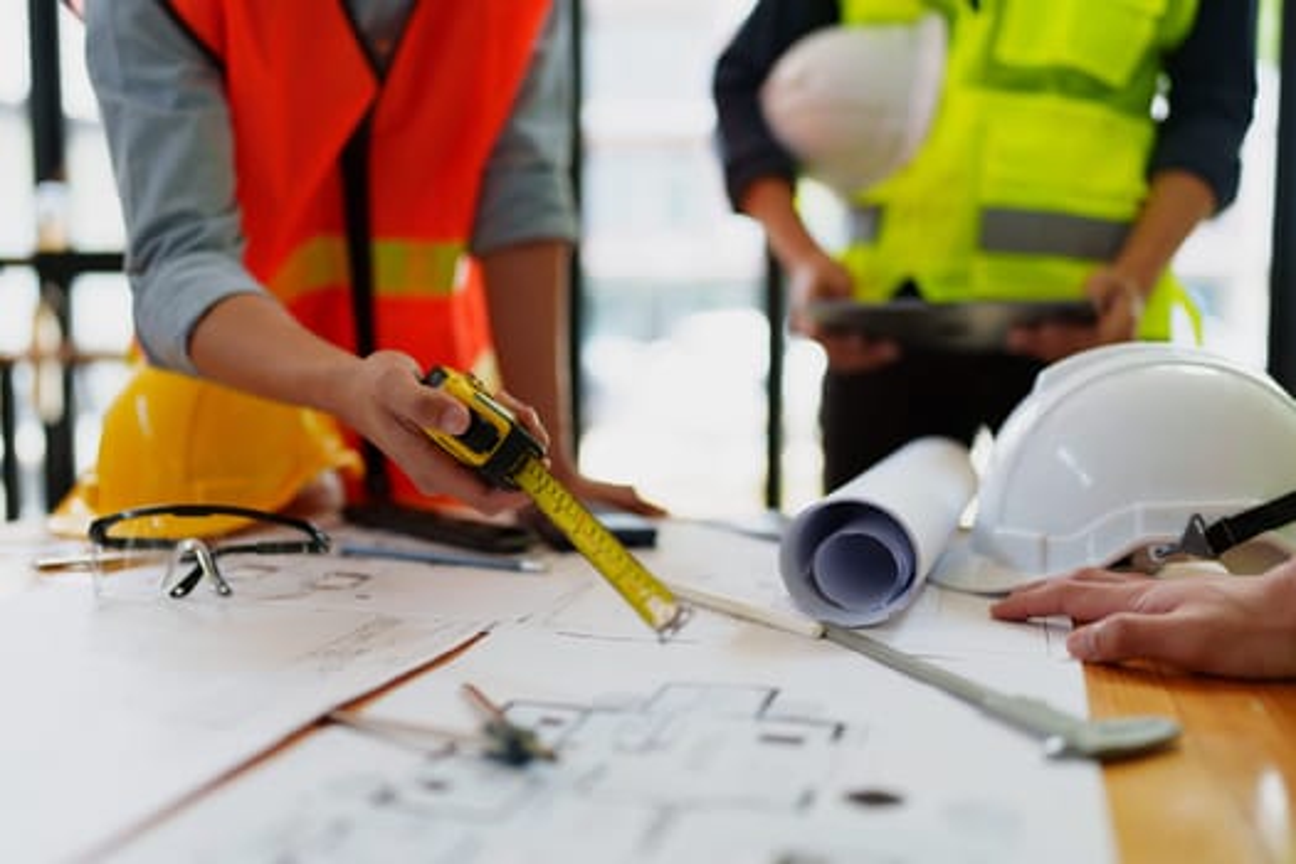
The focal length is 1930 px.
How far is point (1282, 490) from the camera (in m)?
1.30
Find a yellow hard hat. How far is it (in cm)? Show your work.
Pixel: (201, 452)
Edges: (80, 480), (341, 438)
Size in the image = sqrt((341 - 80)**2 + (480 - 438)**2) = 264 px
True size ~ 22.0 cm
Depth = focal length * true size / size in the image = 1930 * 22.0 / 264 = 160.8 cm
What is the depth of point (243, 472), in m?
1.61
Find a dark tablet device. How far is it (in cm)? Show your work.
Pixel: (946, 319)
Edges: (815, 322), (1094, 319)
Size in the image = sqrt((1094 - 815)**2 + (322 - 319)**2) = 279 px
True size ~ 23.6 cm
Depth = focal length * true size / size in the image = 1930 * 23.6 / 279 = 163.3 cm
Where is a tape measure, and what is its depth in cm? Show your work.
Pixel: (549, 494)
Edges: (428, 373), (677, 630)
Size in the image = sqrt((677 - 428)**2 + (630 - 373)**2) = 358 px
True size ~ 22.8 cm
Depth = focal length * true size / size in the image = 1930 * 22.8 / 358 = 122.9 cm
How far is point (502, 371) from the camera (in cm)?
178.6
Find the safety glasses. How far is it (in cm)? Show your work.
Pixel: (191, 544)
Edges: (92, 554), (324, 534)
Size in the image = sqrt((324 - 92)**2 + (554 - 534)**2) = 233 px
True size ~ 17.5 cm
Depth = focal length * true size / size in the image = 1930 * 17.5 / 233 = 145.0 cm
